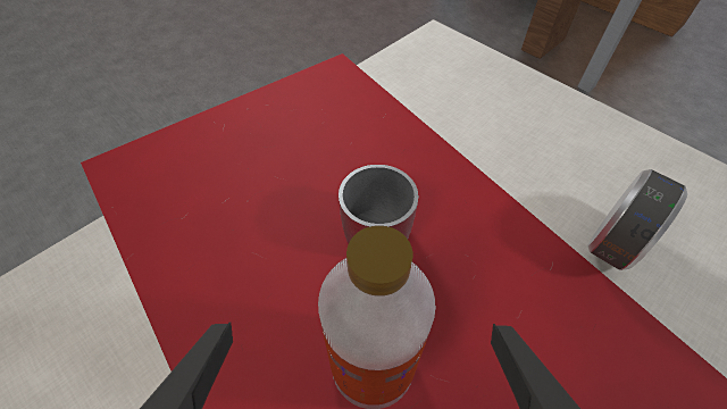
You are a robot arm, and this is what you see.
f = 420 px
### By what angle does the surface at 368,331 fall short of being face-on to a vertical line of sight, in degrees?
61

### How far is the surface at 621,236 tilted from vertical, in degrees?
22

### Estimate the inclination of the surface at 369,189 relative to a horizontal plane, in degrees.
87

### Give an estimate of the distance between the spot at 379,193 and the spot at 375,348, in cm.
20.5

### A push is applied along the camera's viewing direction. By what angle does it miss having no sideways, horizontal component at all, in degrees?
37

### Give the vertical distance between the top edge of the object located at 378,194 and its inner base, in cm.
5.9

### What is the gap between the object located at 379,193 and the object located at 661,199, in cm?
15.0

